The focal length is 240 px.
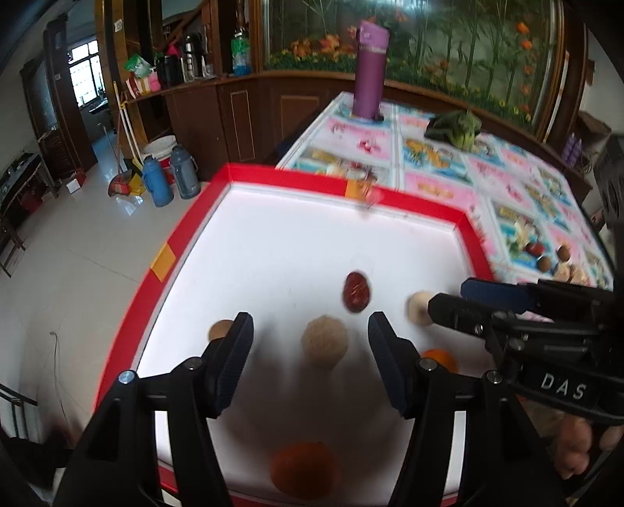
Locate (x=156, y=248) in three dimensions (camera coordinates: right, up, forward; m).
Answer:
(-0.850, 0.050, 1.136)

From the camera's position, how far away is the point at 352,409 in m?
0.115

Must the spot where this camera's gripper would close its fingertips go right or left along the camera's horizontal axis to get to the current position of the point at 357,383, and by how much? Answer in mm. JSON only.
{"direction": "right", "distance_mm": 28}

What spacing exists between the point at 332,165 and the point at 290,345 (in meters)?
0.229

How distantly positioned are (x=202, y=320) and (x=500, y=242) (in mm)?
316

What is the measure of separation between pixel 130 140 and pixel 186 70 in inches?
27.82

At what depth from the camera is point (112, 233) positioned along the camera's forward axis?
1.211 meters

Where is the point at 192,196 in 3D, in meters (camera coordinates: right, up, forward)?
(-0.760, 0.394, 1.399)

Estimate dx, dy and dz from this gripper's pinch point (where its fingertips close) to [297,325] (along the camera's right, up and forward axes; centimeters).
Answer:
(-0.7, -0.9, 1.7)

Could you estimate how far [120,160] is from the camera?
1.455 m

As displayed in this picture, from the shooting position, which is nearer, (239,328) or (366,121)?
(239,328)

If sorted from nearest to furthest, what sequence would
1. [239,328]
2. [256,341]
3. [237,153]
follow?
[239,328], [256,341], [237,153]

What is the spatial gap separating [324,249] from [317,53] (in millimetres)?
1284

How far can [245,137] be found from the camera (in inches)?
51.08

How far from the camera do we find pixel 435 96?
88.2 centimetres

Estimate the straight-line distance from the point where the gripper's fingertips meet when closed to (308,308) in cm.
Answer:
2.6

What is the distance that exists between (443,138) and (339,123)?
21.0 cm

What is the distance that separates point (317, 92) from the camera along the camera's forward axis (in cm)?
104.7

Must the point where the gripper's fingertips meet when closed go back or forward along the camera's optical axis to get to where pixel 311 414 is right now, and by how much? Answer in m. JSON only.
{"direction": "back", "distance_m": 0.018}

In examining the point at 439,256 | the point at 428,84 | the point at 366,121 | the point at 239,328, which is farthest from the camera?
the point at 428,84

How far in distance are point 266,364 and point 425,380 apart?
93 mm

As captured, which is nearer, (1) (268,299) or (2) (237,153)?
(1) (268,299)

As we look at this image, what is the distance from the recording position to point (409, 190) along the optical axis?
0.271m

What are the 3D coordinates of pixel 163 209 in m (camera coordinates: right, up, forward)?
(-0.950, 0.311, 1.340)

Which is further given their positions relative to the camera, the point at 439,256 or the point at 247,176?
the point at 247,176

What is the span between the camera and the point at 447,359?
112 mm

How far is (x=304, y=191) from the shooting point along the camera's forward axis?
0.229 m
